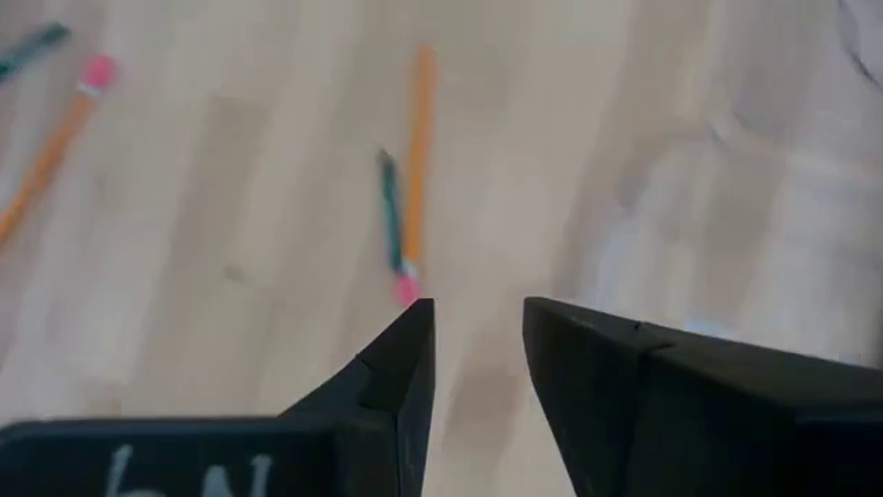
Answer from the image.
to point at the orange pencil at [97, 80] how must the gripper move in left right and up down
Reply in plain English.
About 268 mm left and 56 mm up.
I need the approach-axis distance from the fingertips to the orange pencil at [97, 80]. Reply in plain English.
Roughly 260 mm.
